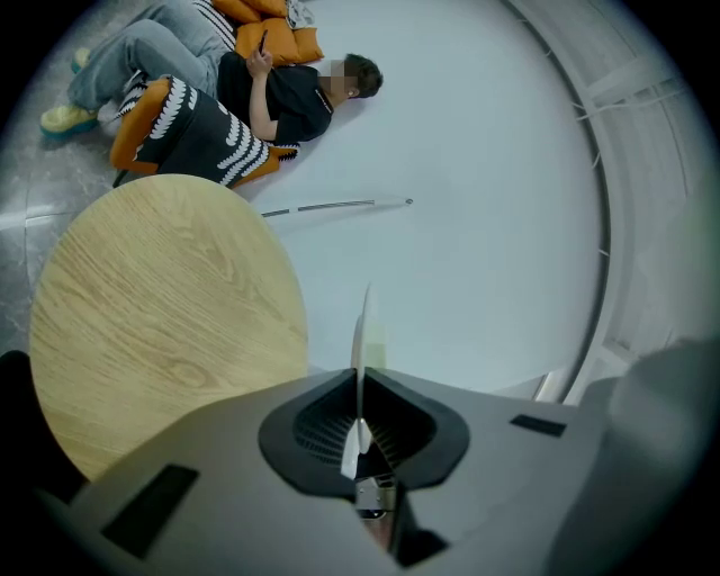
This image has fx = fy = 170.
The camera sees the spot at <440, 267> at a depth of 29.4 inches.
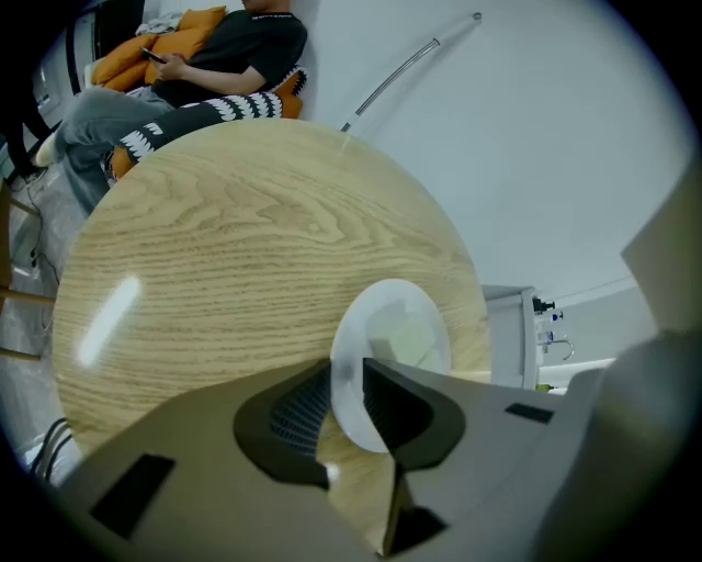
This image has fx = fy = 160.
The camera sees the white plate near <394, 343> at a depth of 5.3 inches.
